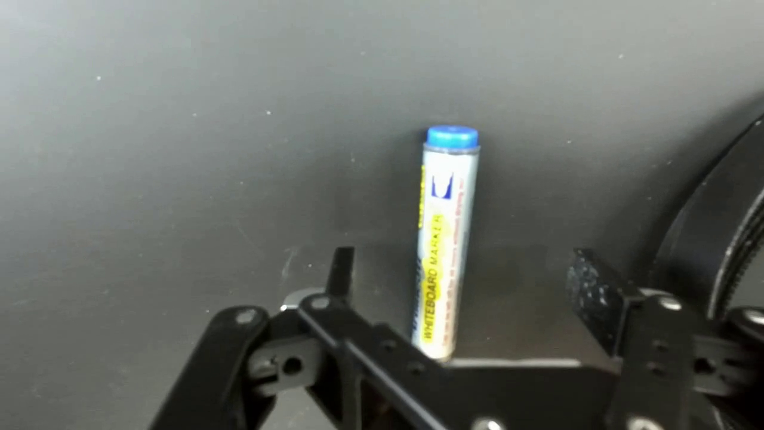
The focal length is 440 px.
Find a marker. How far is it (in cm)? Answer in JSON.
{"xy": [452, 148], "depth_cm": 15.5}
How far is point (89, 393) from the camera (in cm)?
19.4
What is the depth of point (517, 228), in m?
0.18
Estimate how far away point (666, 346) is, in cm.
9.3
